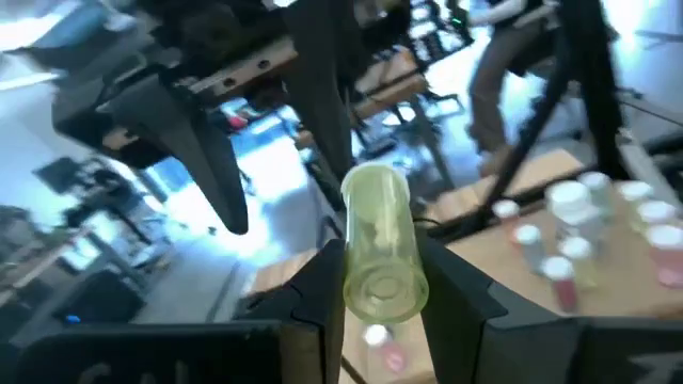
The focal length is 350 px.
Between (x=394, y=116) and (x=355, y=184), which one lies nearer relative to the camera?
(x=355, y=184)

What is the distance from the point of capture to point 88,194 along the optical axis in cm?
363.7

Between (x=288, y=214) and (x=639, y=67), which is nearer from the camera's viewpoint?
(x=639, y=67)

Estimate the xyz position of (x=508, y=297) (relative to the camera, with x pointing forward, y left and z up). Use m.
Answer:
(0.067, -0.032, -0.020)

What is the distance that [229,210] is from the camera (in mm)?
149

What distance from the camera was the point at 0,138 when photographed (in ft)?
10.811

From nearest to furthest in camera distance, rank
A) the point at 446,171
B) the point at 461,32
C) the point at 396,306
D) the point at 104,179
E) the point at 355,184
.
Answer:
the point at 396,306
the point at 355,184
the point at 461,32
the point at 446,171
the point at 104,179

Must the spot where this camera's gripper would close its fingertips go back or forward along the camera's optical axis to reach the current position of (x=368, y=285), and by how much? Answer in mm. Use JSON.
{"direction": "back", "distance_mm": 20}

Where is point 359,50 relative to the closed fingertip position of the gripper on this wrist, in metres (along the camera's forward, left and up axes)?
(0.065, 0.003, 0.092)

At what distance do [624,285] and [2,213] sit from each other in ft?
14.034

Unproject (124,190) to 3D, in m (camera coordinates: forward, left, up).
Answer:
(3.944, 2.536, 0.057)

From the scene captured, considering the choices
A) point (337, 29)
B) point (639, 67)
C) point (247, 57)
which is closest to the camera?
point (337, 29)

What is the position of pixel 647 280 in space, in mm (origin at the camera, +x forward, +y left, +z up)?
(353, -312, -87)

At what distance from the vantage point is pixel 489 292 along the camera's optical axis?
0.069 metres

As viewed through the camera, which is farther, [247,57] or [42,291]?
[42,291]

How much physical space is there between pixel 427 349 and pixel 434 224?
0.871ft

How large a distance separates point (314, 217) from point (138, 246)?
2255 mm

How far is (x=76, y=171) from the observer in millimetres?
3639

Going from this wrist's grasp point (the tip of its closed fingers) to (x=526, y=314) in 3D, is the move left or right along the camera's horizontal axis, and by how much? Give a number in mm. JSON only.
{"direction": "right", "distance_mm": 22}

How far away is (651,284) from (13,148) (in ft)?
15.334

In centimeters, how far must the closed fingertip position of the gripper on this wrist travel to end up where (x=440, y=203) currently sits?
63.0

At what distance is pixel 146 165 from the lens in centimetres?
20.4

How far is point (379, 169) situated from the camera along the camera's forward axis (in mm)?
134

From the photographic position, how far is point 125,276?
11.151ft

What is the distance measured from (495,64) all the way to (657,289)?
1.997 meters

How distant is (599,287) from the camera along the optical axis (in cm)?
37.1
